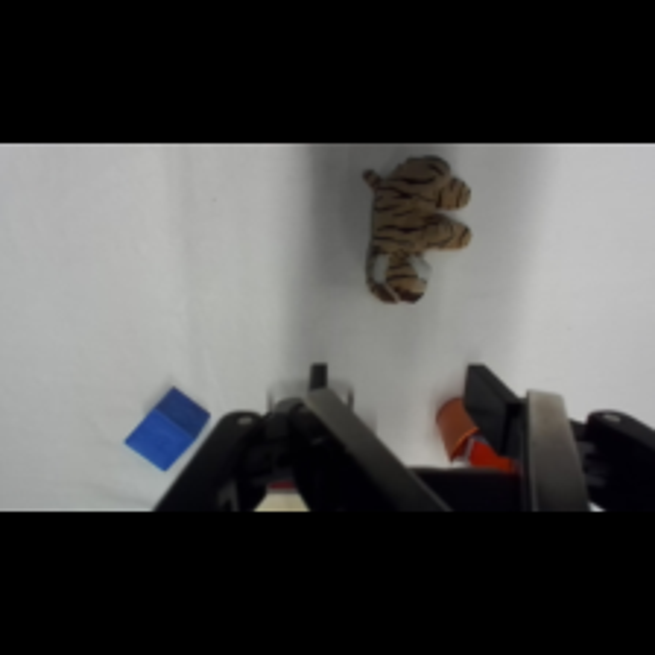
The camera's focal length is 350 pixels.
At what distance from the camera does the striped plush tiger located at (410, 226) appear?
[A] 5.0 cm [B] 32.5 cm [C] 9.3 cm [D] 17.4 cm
[B] 32.5 cm
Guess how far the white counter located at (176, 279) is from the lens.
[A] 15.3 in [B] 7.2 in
[A] 15.3 in
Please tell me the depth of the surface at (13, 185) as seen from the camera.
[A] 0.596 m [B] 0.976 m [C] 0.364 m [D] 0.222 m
[C] 0.364 m
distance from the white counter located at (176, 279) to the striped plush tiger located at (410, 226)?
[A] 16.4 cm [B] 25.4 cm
[B] 25.4 cm
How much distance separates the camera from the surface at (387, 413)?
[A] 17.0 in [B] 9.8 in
[A] 17.0 in
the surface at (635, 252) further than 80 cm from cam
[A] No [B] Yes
[A] No
